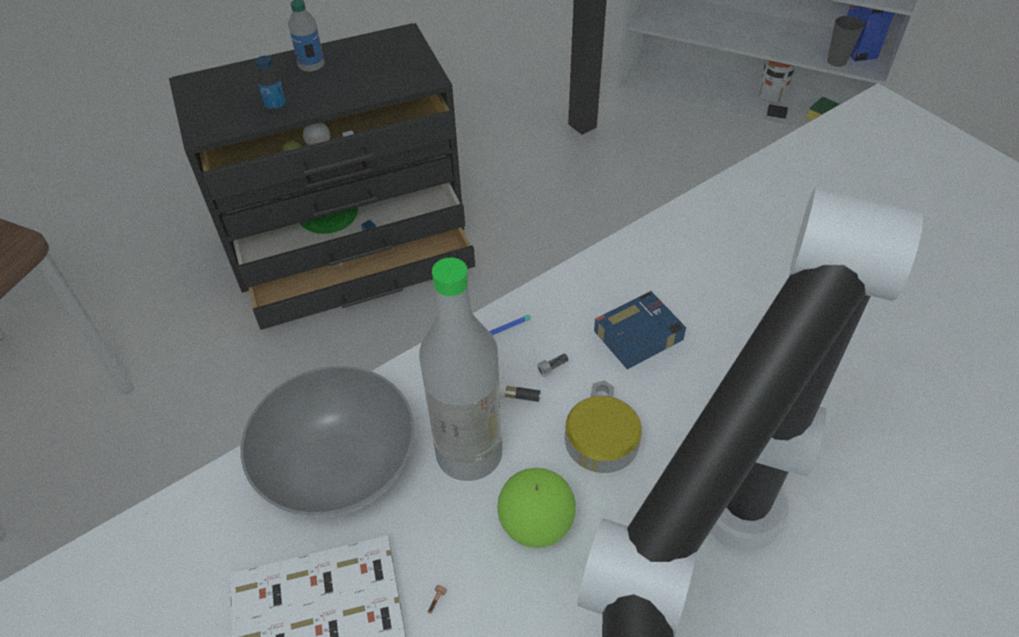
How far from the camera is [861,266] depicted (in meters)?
0.563

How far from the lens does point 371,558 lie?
849 millimetres

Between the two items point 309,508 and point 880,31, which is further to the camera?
point 880,31

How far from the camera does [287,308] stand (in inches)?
75.49

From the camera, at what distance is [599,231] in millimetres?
2146

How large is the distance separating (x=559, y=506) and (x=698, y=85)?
1.983 m

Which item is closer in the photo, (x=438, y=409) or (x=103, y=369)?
(x=438, y=409)

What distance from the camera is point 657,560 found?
584 millimetres

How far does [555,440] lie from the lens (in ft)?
3.132

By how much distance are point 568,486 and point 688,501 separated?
0.285 metres

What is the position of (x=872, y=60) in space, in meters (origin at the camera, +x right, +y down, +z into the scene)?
(0.976, -0.693, 2.247)

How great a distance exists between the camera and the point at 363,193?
1.932 meters

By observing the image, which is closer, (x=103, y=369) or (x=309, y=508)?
(x=309, y=508)

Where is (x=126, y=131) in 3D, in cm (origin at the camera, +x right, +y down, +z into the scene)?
(-112.2, -54.7, 244.5)

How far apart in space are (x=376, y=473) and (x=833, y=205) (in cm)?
57.0

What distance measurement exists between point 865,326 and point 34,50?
9.032 ft

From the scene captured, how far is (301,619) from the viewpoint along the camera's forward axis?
81.1cm

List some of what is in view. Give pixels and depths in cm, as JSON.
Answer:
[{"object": "can", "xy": [603, 434], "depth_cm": 91.8}, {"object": "bolt", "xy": [552, 364], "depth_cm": 100.7}]
